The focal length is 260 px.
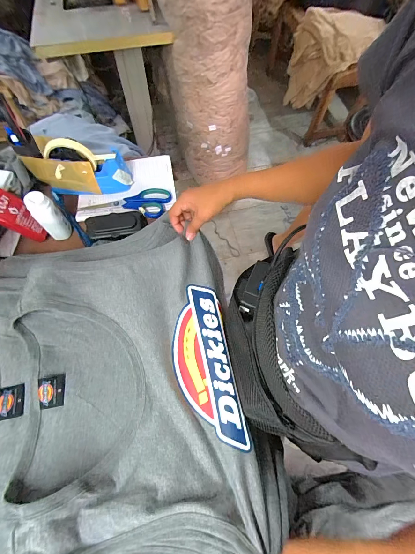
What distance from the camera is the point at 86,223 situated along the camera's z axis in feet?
1.684

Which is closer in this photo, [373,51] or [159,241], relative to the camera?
[373,51]

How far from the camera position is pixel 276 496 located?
35.8 cm

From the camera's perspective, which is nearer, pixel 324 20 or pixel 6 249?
pixel 6 249

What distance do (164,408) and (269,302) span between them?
0.212 metres

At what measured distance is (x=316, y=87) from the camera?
1452mm

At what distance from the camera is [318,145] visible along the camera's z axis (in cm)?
177.3

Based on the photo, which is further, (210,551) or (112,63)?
(112,63)

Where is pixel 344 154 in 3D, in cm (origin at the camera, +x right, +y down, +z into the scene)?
(19.8, -17.6, 37.8)

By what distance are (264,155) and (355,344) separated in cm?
180.3

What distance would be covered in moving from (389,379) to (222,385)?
24.1 cm

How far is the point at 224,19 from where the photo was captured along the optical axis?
91.0 centimetres

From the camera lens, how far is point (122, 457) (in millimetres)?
334

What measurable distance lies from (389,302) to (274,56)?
2.276 meters

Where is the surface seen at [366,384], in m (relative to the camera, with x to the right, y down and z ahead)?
(0.107, 0.072, 0.176)

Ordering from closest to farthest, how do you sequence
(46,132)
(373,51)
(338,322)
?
(338,322)
(373,51)
(46,132)

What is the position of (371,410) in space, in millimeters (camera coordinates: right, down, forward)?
(108, 88, 172)

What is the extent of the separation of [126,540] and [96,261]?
0.366m

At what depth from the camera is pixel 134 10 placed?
103.3cm

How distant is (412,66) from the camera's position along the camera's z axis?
16.4 cm

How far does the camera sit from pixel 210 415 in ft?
1.181

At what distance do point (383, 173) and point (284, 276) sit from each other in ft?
0.536

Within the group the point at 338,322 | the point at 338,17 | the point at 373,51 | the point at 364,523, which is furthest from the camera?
the point at 338,17
